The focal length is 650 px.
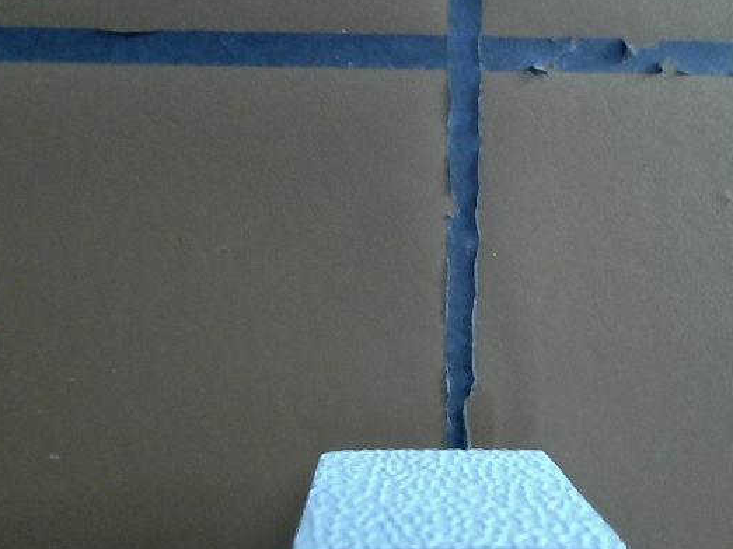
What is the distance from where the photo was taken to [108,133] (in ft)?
0.613

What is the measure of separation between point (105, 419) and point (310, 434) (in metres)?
0.059

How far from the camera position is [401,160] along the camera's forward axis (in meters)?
0.189

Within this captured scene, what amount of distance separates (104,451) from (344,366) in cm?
7.4

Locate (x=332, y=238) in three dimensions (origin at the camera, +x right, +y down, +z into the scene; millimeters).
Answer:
(-10, -10, 189)

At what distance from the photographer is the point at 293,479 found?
7.52 inches

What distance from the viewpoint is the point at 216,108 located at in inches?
7.38

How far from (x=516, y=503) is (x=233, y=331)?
0.097 meters

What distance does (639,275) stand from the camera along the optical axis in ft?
0.628

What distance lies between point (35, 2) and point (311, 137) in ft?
0.279

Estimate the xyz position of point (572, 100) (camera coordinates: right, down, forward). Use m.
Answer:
(0.060, -0.051, 0.189)

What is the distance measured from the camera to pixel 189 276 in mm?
189

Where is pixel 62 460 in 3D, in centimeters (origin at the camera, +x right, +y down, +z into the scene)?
(-8.8, 5.4, 18.9)

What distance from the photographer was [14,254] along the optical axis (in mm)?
187

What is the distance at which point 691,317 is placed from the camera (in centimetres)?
19.2

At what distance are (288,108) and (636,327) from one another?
0.399 ft

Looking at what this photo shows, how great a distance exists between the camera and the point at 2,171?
18.6cm

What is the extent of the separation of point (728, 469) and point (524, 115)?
0.409ft
